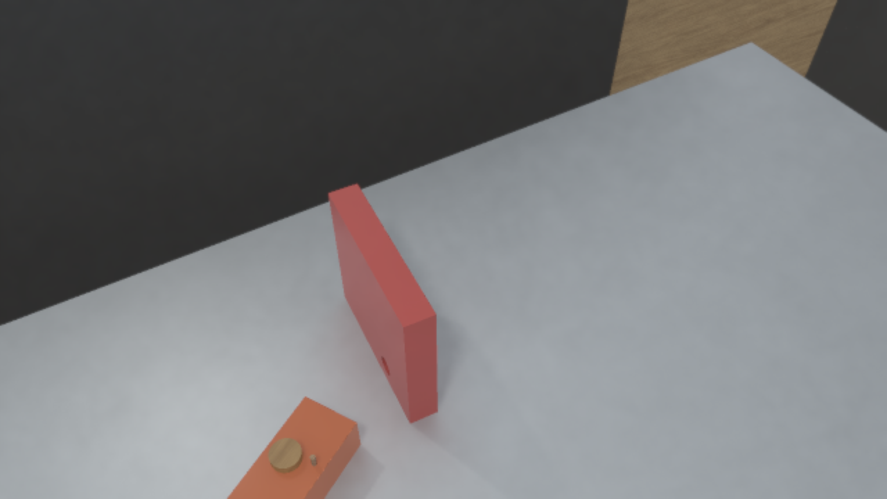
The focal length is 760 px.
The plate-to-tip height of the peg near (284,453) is 0.008 metres.
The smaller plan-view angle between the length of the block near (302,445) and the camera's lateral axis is 61 deg.
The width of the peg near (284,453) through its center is 0.028 metres.
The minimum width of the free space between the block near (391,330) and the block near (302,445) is 0.049 metres.
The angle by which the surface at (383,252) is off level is 0 deg.
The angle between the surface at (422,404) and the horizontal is 90 deg.
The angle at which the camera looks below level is 48 deg.
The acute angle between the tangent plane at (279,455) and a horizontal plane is 0 deg.
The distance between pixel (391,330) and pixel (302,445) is 0.126 metres.
